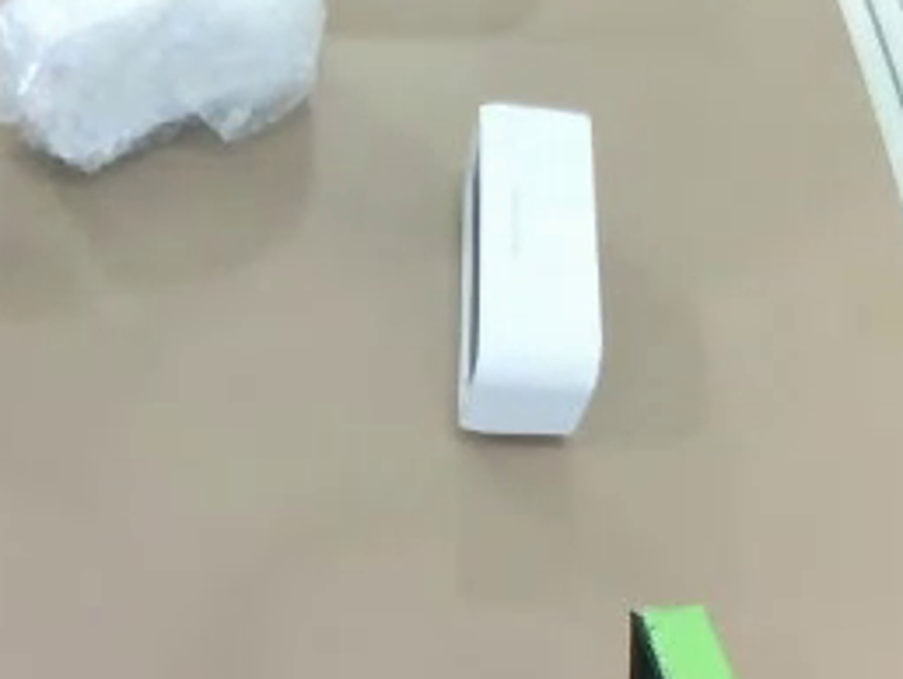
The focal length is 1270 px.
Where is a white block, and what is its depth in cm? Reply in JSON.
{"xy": [530, 327], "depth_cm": 47.7}
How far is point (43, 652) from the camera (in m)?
0.484
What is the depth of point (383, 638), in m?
0.487
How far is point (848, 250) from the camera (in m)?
0.577
